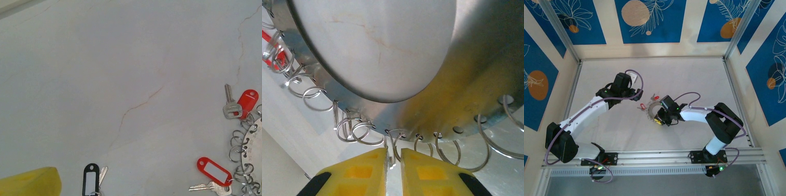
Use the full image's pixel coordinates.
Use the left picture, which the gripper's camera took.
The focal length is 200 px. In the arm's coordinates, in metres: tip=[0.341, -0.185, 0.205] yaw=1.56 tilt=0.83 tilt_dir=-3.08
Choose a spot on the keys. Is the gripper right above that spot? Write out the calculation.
Keys: pixel (214, 170)
Going straight down, the gripper lands at: (173, 180)
Gap right in the image: about 0.054 m
Gap up in the image: about 0.011 m
Image right, in the arm's axes = (cos(yaw), sin(yaw)) = (cos(1.56), sin(1.56)) = (0.011, 1.000)
Image up, in the arm's axes = (-sin(yaw), cos(yaw)) = (-1.000, 0.011)
Move = gap right * image right + gap up * image up = 0.054 * (0.011, 1.000) + 0.011 * (-1.000, 0.011) = (-0.010, 0.054) m
Goal = tip + move = (0.341, -0.185) + (-0.010, 0.054) = (0.331, -0.131) m
Length of the move = sqrt((-0.010)^2 + 0.054^2) = 0.055 m
Lined up (within 0.02 m)? 0.055 >= 0.02, so no
